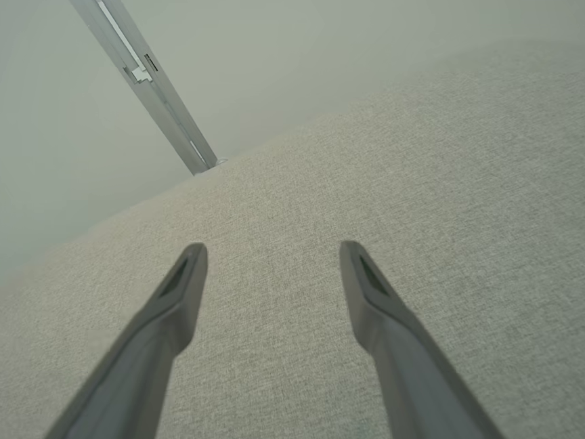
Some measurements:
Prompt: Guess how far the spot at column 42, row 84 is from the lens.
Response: 61.3cm

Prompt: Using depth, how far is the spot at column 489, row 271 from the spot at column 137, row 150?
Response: 72.8cm

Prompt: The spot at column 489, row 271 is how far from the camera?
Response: 19.2cm

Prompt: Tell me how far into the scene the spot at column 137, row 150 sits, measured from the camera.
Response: 72.8cm

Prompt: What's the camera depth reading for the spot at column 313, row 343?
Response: 19.6cm

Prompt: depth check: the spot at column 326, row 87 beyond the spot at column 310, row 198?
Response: yes

